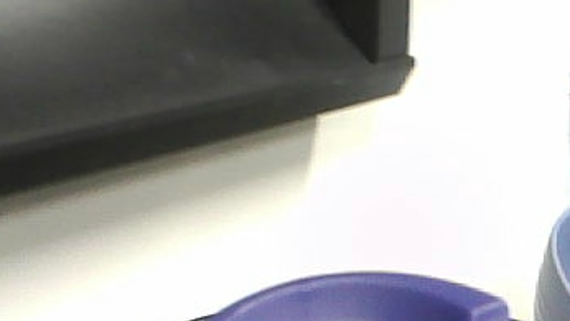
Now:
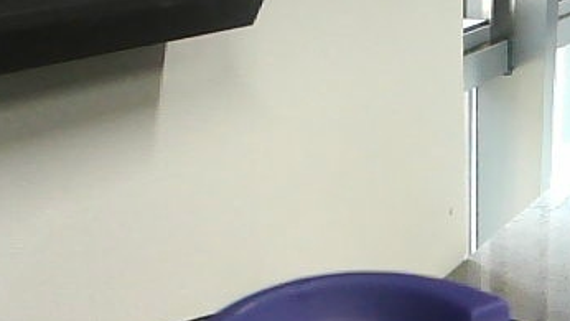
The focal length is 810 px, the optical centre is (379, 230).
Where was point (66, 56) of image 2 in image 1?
[260, 127]
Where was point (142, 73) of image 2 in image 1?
[296, 135]
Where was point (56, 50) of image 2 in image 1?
[255, 123]
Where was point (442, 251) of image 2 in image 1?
hidden
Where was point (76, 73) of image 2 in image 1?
[252, 135]
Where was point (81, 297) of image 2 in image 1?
out of view
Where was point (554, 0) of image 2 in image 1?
out of view
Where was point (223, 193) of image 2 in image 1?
[358, 238]
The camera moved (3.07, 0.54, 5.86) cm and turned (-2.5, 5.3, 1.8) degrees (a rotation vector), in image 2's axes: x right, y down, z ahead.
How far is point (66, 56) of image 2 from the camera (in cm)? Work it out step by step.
Match in image 1: (260, 127)
Lens distortion: small
With the camera's turn undone = (260, 127) rotated by (2.5, -5.3, -1.8) degrees = (177, 94)
Parallax in x = 177 - 66 = 111 px
Pixels from centre = 177 - 379 = -202 px
Depth = (focal length * move right - pixels from centre * move ahead) / parallax = (810 * 3.07 - (-202) * 5.86) / 111 = (2486.7 - (-1183.72)) / 111 = 3670.42 / 111 = 33.1 cm
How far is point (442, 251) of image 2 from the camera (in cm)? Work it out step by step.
Match in image 1: hidden, so can't triangulate
Depth: about 81.9 cm
